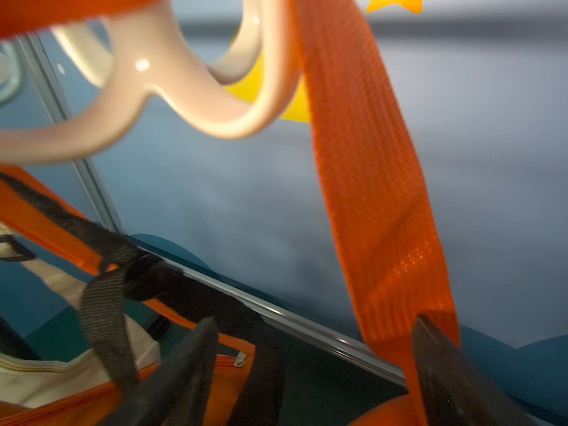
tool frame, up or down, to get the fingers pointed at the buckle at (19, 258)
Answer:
Move the gripper down.
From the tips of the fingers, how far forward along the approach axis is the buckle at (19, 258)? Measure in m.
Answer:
About 0.098 m along the axis.
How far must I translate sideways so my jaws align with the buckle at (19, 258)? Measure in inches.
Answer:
Estimate: 9.7 in to the left.
